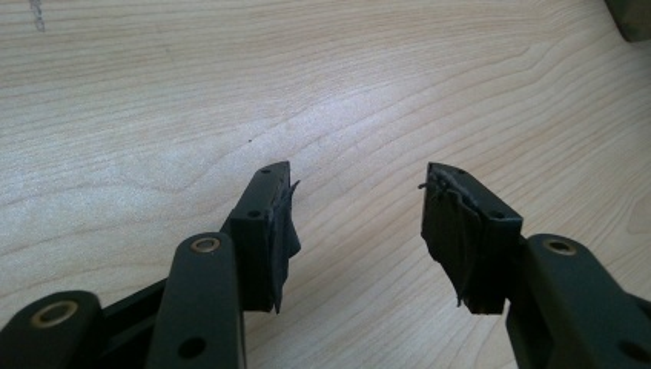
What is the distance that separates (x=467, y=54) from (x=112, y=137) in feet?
0.580

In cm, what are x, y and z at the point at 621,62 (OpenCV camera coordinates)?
(22.0, -9.1, 24.7)

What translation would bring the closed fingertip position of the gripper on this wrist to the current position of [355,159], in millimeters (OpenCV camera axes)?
(3, -13, 31)

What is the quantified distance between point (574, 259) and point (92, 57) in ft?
0.488

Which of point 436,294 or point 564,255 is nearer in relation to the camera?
point 564,255

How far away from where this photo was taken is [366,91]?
153mm

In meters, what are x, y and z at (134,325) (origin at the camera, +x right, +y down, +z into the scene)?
(-0.036, 0.027, 0.063)

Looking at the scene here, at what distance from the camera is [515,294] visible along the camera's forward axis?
0.242 feet

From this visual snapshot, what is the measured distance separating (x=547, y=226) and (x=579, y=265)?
0.136 meters

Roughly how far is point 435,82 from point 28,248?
0.577 feet

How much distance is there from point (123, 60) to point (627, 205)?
286mm

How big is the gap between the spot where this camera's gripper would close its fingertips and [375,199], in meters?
0.033

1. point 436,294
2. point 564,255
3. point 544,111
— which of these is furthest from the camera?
point 544,111

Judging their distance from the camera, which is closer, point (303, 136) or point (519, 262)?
point (519, 262)

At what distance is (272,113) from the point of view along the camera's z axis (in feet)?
0.437

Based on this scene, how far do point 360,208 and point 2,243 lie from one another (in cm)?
11.5

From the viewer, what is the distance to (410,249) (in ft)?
0.471

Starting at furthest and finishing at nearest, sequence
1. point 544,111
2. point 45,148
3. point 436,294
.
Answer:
1. point 544,111
2. point 436,294
3. point 45,148

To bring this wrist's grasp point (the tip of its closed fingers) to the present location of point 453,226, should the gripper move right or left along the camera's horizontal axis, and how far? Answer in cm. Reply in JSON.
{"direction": "right", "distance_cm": 2.3}

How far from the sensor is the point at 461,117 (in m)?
0.172

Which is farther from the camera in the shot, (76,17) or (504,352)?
(504,352)

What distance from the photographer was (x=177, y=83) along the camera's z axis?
12.1 centimetres

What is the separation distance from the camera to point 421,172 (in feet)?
0.507

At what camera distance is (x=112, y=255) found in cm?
10.3

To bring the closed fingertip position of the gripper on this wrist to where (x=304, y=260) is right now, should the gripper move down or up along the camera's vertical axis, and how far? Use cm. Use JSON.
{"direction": "down", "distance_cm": 2.7}

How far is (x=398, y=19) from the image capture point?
0.171 m

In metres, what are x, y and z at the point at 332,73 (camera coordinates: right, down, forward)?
(0.003, -0.050, 0.148)
